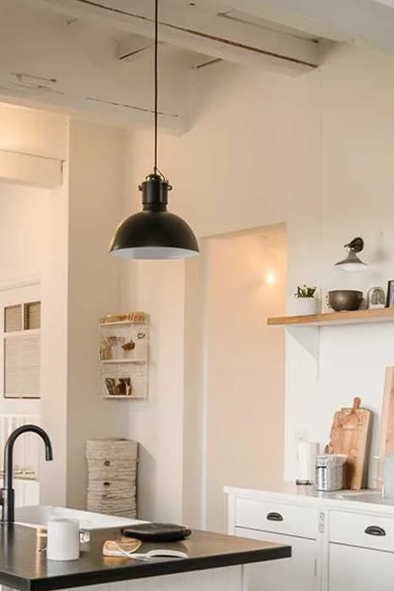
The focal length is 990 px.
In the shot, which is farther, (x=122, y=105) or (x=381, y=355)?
(x=122, y=105)

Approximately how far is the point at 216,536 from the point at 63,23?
3.40 meters

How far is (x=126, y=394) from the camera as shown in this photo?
21.8 feet

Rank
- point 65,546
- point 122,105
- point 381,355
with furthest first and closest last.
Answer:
point 122,105
point 381,355
point 65,546

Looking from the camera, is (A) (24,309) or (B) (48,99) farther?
(A) (24,309)

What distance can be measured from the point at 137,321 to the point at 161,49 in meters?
1.68

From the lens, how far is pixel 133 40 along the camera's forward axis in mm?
5943

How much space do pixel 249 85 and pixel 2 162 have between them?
1.69 m

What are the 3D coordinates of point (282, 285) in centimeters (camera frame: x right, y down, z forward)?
(56, -6, 660)

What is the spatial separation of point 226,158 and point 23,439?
2726 millimetres

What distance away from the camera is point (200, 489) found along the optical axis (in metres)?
6.35

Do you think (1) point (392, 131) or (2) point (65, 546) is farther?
(1) point (392, 131)

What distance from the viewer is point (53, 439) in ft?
21.9

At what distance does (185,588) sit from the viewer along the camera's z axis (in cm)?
308

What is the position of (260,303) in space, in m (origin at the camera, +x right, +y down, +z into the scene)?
(0.42, 0.06, 6.58)

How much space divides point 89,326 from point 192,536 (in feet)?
11.4

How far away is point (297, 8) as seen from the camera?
3.61 metres

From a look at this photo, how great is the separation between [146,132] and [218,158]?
0.81 m

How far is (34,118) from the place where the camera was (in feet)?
21.9

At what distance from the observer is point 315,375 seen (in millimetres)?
5236

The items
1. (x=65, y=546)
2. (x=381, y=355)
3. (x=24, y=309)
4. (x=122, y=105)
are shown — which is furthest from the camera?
(x=24, y=309)

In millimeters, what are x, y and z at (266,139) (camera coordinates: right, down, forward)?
(388, -867, 5786)

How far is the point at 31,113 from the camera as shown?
6.65 meters
